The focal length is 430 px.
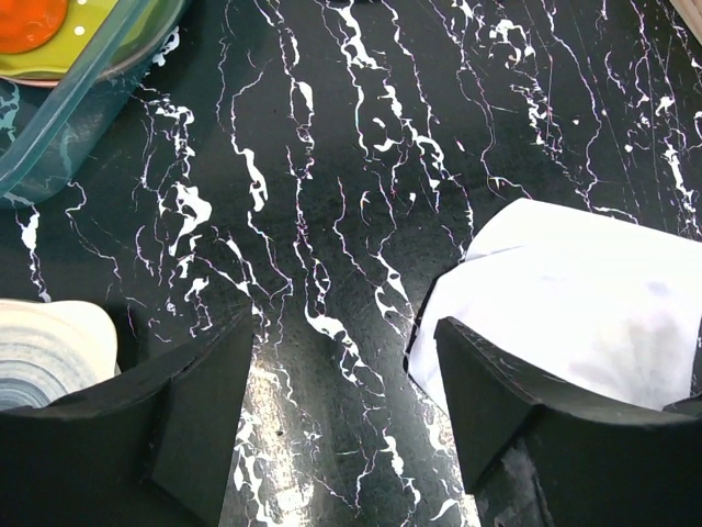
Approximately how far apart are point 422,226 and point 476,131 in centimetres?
9.4

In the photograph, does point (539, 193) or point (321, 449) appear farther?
point (539, 193)

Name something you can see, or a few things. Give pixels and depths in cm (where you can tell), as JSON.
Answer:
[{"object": "blue plastic tub", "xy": [66, 132]}, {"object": "black marbled table", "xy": [330, 165], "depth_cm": 34.4}]

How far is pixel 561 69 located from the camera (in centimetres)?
36.3

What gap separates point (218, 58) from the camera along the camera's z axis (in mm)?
354

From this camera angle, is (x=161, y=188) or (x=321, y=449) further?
(x=161, y=188)

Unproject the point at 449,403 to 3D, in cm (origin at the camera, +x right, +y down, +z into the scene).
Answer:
(3.0, 4.2, 13.3)

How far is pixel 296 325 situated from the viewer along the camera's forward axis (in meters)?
0.325

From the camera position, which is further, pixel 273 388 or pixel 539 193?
pixel 539 193

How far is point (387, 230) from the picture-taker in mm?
338

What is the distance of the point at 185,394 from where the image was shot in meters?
0.087

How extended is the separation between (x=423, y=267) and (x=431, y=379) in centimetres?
8.5

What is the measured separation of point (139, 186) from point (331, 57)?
0.189 metres

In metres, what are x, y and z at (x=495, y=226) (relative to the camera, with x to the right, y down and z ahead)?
(0.113, -0.032, 0.339)

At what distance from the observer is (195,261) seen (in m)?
0.329

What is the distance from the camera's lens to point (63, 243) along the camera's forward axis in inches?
12.89

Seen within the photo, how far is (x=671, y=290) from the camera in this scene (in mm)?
338

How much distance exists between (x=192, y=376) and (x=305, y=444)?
9.74 inches
